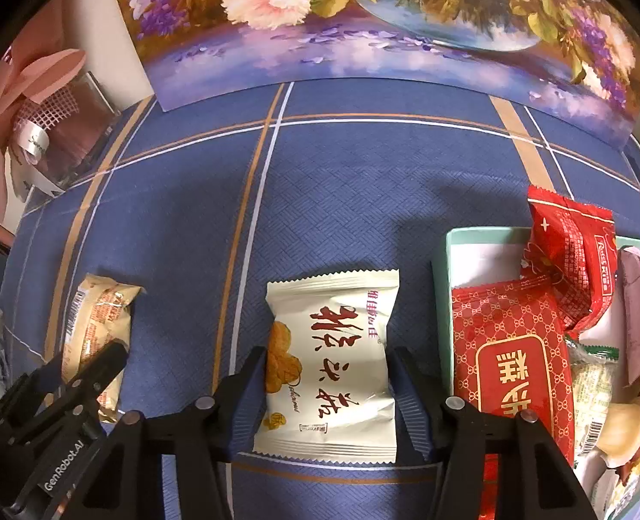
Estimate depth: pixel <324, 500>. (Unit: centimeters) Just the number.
9.3
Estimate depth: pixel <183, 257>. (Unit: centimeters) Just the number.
15.6
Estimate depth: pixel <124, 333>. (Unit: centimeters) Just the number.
13.6
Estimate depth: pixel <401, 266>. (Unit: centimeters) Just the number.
13.4
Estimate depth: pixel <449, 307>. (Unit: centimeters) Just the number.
9.3
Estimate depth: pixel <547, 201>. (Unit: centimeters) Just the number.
8.1
